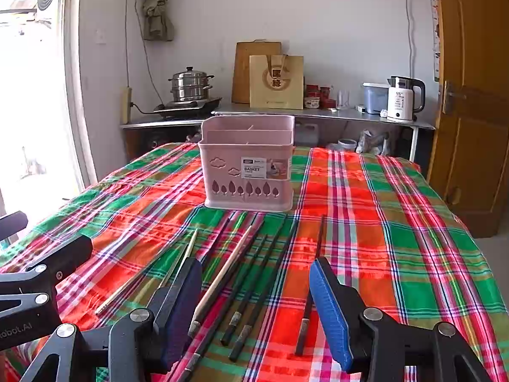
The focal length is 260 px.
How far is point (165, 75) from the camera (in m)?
1.771
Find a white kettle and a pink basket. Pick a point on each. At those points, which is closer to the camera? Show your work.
White kettle: at (400, 94), depth ≈ 108.8 cm
Pink basket: at (247, 151), depth ≈ 38.5 cm
Comparison: 38.5 < 108.8
Closer: pink basket
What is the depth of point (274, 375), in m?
0.177
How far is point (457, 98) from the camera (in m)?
1.000
